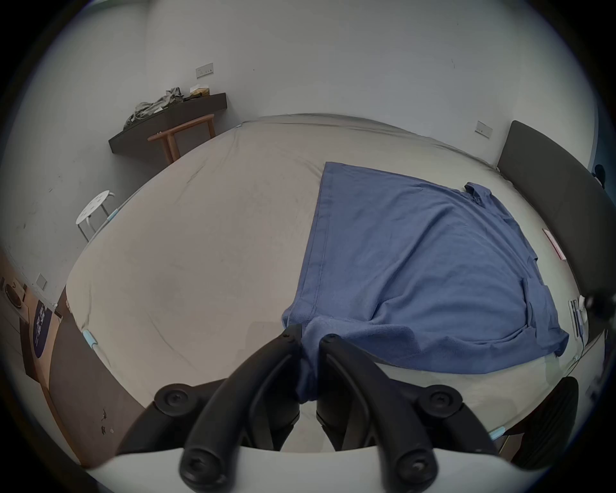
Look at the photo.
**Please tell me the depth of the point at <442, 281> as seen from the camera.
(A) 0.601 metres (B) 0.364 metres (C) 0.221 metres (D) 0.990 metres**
C

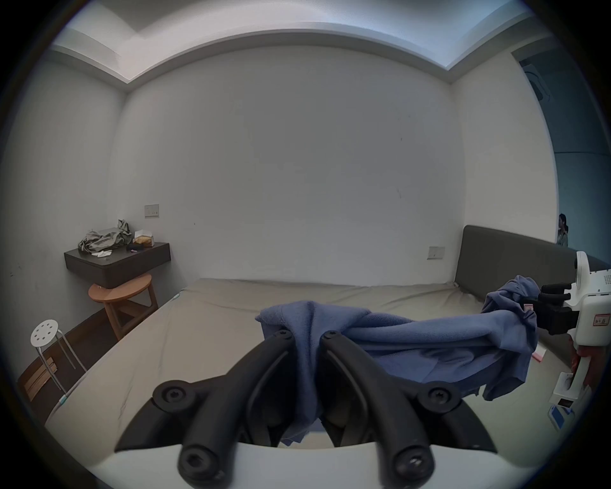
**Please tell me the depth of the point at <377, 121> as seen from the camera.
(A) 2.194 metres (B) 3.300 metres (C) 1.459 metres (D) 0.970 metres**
D

